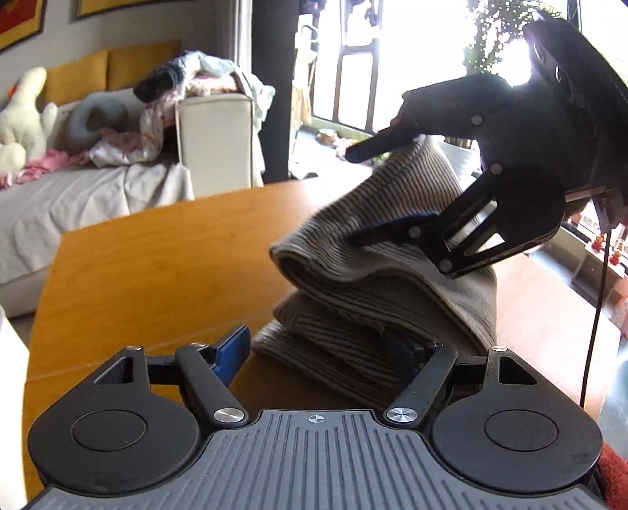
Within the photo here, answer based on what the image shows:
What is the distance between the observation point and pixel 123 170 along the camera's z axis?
0.749m

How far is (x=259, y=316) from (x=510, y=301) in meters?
0.257

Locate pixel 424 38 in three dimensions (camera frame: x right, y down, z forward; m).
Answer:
(0.976, -1.971, 1.922)

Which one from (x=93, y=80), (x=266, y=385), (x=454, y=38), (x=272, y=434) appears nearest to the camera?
(x=272, y=434)

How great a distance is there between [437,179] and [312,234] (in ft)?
0.308

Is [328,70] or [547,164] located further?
[328,70]

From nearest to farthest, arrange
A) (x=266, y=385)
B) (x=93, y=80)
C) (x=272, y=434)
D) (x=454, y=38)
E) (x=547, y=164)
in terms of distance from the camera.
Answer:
(x=272, y=434) < (x=547, y=164) < (x=266, y=385) < (x=93, y=80) < (x=454, y=38)

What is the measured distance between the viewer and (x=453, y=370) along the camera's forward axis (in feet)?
0.276

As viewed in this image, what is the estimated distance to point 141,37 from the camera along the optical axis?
1001 millimetres

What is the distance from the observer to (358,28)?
8.185ft

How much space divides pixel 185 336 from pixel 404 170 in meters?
0.198

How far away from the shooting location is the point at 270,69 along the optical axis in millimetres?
1182

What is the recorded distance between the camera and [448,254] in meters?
0.162

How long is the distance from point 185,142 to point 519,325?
88.6 centimetres

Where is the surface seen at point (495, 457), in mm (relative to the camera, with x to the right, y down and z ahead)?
(37, 40, 41)

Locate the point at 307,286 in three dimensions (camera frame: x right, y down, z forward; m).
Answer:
(-0.004, 0.014, 0.164)

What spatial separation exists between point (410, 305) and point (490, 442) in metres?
0.104

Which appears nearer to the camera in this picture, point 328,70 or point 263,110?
point 263,110

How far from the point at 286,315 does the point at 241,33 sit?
128.3 centimetres

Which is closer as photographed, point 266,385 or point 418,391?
point 418,391

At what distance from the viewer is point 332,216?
18.2 centimetres

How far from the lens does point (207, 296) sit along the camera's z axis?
24.6 centimetres

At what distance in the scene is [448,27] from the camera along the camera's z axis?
166.3 cm
